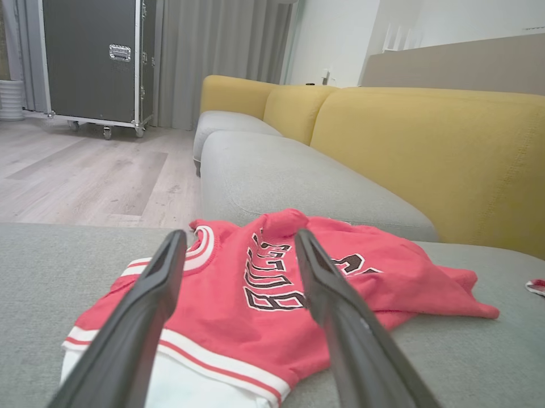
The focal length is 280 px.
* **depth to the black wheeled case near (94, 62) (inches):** 79.9
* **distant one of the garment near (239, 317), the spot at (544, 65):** spot at (544, 65)
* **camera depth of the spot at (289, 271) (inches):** 12.3
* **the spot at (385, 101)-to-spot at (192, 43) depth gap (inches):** 78.3
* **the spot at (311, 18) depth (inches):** 105.4
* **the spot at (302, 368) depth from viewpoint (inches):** 7.5
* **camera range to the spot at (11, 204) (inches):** 39.9
